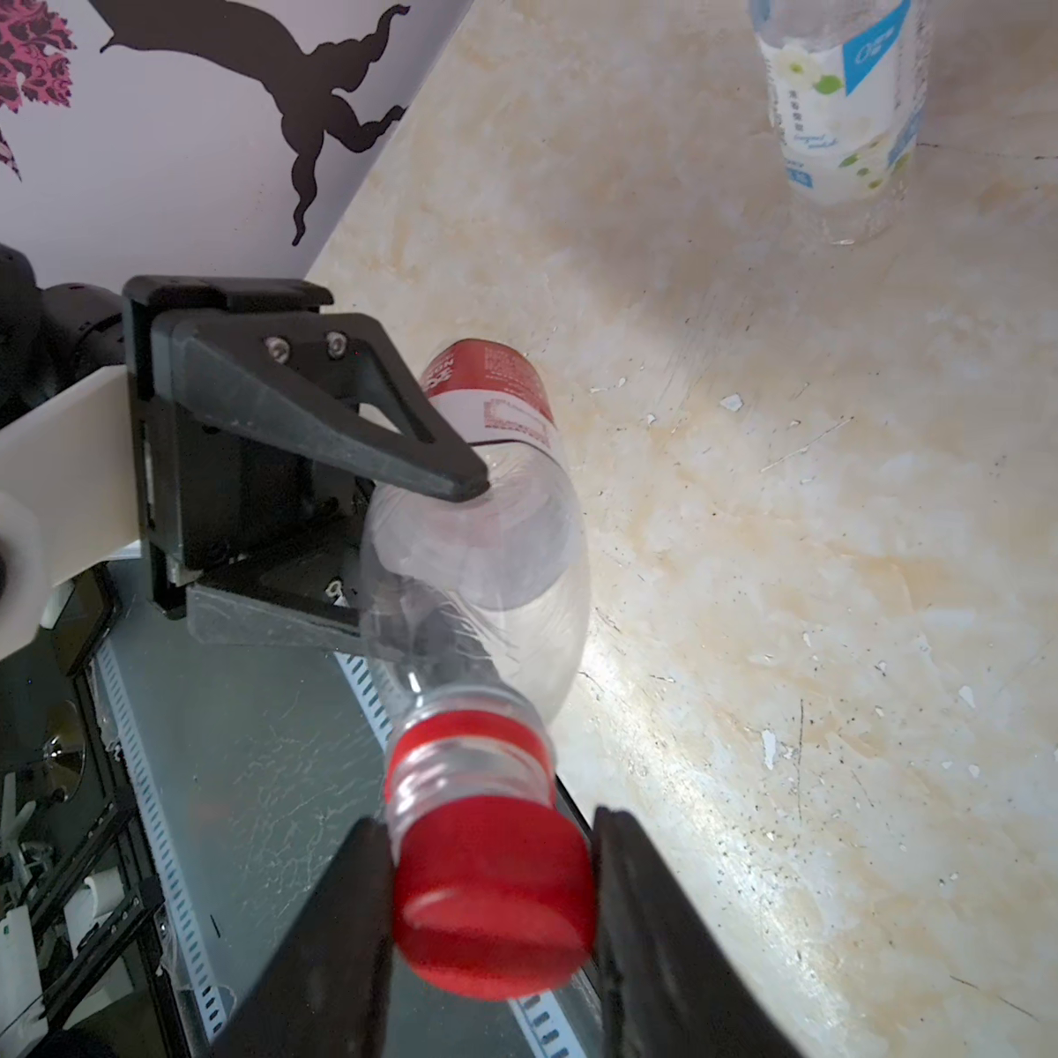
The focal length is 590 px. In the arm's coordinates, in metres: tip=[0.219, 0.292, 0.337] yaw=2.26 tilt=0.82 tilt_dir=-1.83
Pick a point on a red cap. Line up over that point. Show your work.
Red cap: pixel (491, 875)
Spot straight below the gripper: (495, 846)
Offset right in the picture ~ 0.008 m
Offset up in the picture ~ 0.001 m
Picture right, in the arm's axes = (cos(yaw), sin(yaw)) = (cos(2.26), sin(2.26)) = (-0.636, 0.772)
Picture up, in the arm's axes = (-sin(yaw), cos(yaw)) = (-0.772, -0.636)
Move = offset right * picture right + offset up * picture up = 0.008 * (-0.636, 0.772) + 0.001 * (-0.772, -0.636) = (-0.006, 0.006) m
New position = tip + move = (0.219, 0.292) + (-0.006, 0.006) = (0.213, 0.298) m
Distance to move = sqrt((-0.006)**2 + 0.006**2) = 0.008 m
Lined up to begin with (within 0.02 m)? 0.008 < 0.02, so yes
